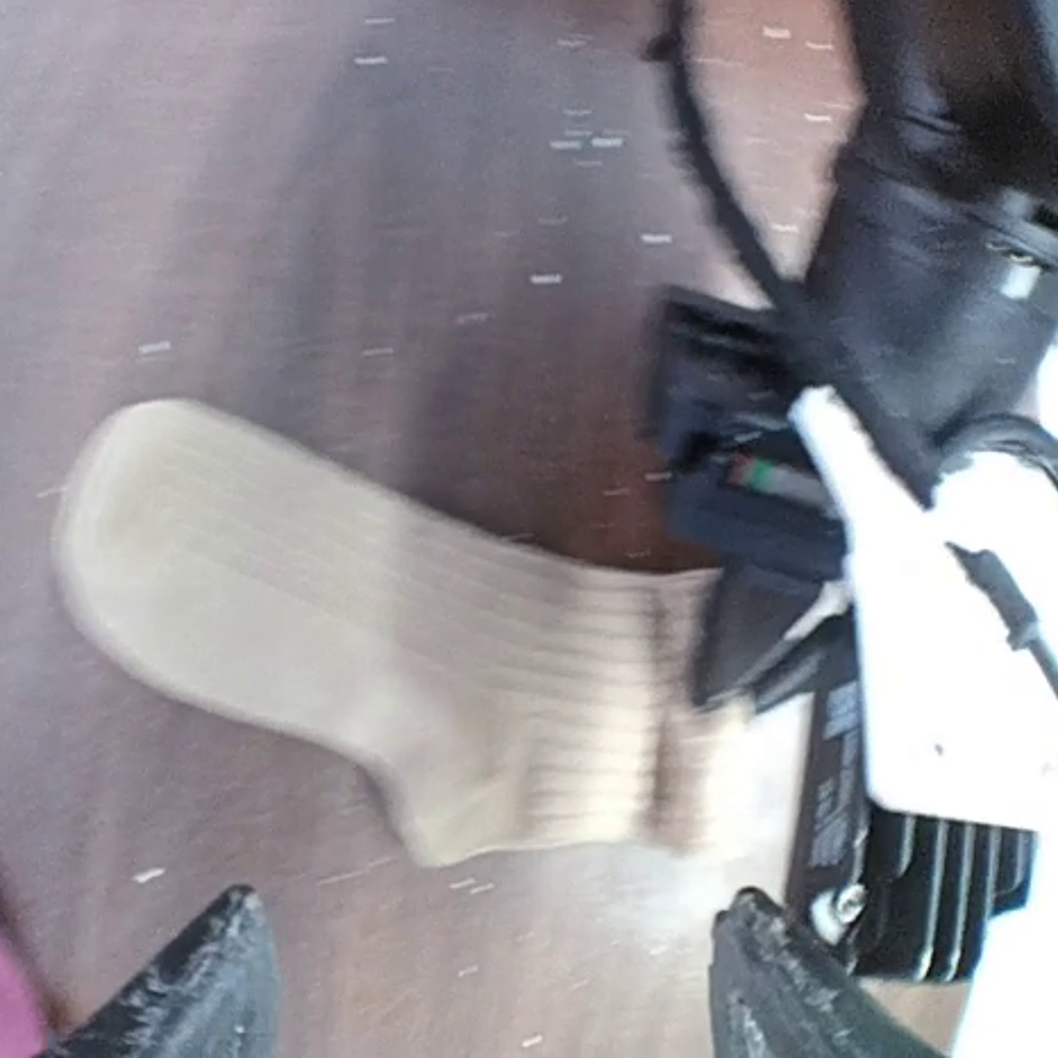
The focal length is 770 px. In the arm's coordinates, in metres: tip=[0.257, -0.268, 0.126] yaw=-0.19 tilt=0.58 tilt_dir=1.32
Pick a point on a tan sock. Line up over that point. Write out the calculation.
Tan sock: at (498, 677)
Where the gripper would land: (474, 787)
Offset right in the picture ≈ 0.006 m
Offset up in the picture ≈ 0.032 m
Picture right, in the arm's axes = (cos(yaw), sin(yaw)) = (cos(-0.19), sin(-0.19)) = (0.982, -0.189)
Picture up, in the arm's axes = (-sin(yaw), cos(yaw)) = (0.189, 0.982)
Move = offset right × picture right + offset up × picture up = 0.006 × (0.982, -0.189) + 0.032 × (0.189, 0.982) = (0.012, 0.030) m
New position = tip + move = (0.257, -0.268) + (0.012, 0.030) = (0.269, -0.238) m
Length of the move = √(0.012² + 0.030²) = 0.032 m
Already lined up (within 0.02 m)? 0.032 ≥ 0.02, so no
